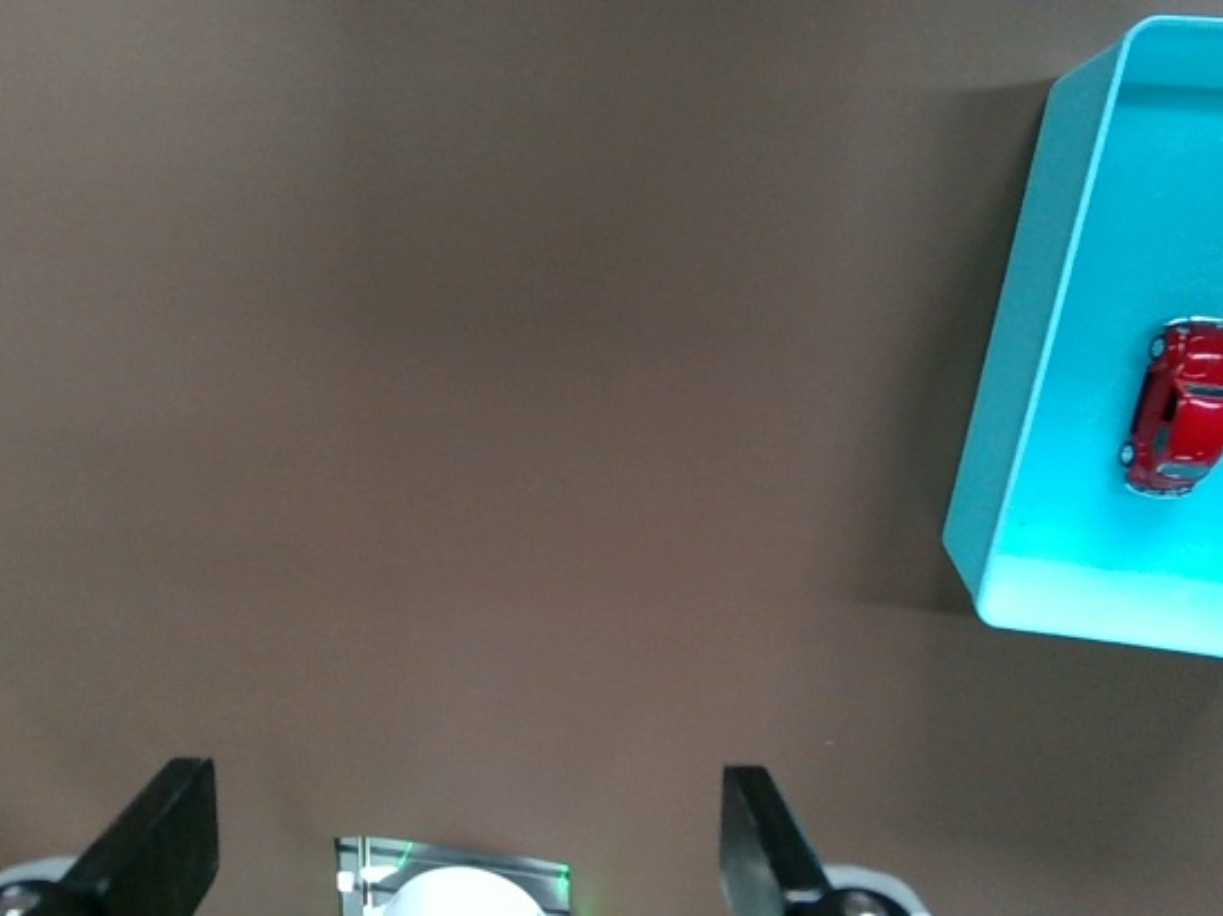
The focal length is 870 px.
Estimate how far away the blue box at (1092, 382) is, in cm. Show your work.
True size ≈ 31.4 cm
Edges: (1092, 61), (1092, 638)
Size in the image = 638 - 61 = 577 px
Depth = focal length · true size / size in the image = 870 · 31.4 / 577 = 47.3 cm
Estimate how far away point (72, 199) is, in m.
0.593
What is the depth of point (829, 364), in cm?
56.0
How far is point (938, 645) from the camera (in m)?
0.606
